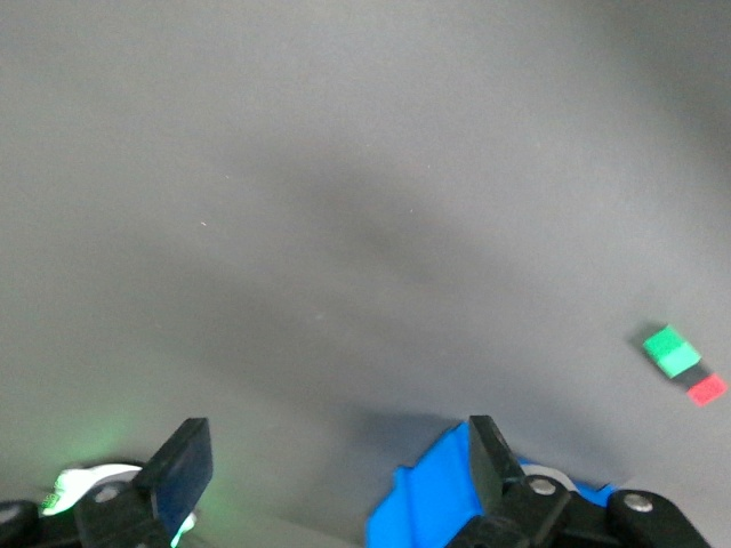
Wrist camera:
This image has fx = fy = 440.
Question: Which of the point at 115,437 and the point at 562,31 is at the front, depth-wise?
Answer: Looks like the point at 562,31.

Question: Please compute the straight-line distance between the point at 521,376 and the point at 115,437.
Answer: About 54.4 cm, straight-line.

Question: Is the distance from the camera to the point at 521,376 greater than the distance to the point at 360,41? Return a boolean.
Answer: true

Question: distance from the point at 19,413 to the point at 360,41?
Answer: Roughly 61.6 cm.

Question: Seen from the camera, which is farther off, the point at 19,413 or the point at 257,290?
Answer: The point at 19,413 is the farther one.

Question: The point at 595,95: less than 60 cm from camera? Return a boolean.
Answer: true

